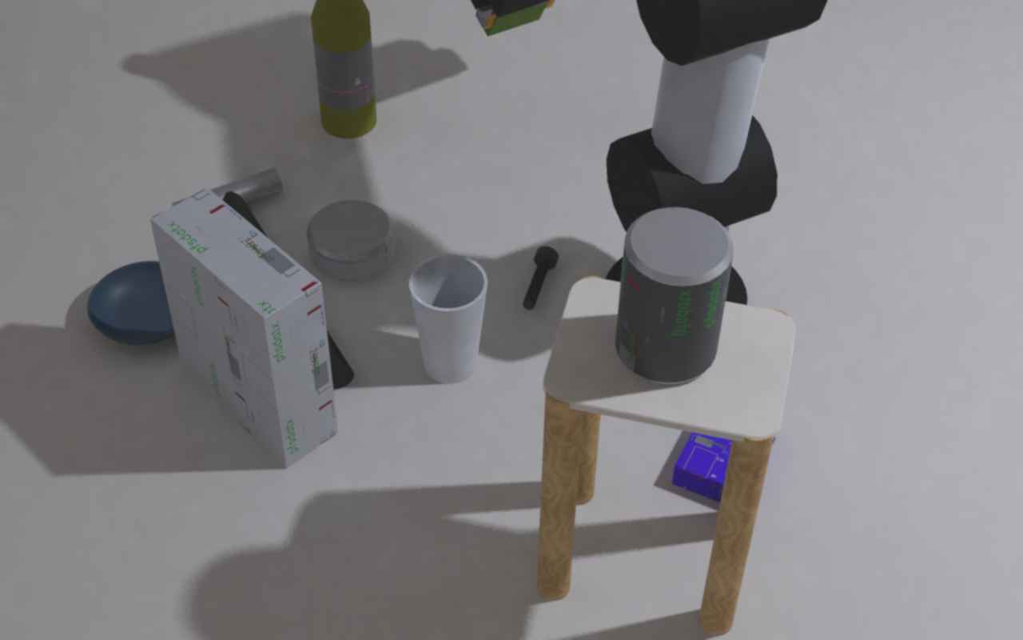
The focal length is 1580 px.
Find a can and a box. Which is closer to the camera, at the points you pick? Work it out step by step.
Can: at (672, 294), depth ≈ 105.4 cm
Box: at (248, 325), depth ≈ 128.0 cm
Comparison: 105.4 < 128.0
Closer: can
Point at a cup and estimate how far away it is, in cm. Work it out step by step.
Location: (453, 326)
Opposite edges: (448, 254), (448, 383)
Apparent size = 383 − 254 = 129 px
Real size ≈ 12.2 cm
Depth = focal length × real size ÷ apparent size = 1580 × 12.2 ÷ 129 = 149.4 cm
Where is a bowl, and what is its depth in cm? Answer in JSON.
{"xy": [132, 305], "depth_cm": 151.7}
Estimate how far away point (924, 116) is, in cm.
172.5
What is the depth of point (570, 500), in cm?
120.6
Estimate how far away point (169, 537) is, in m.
1.344
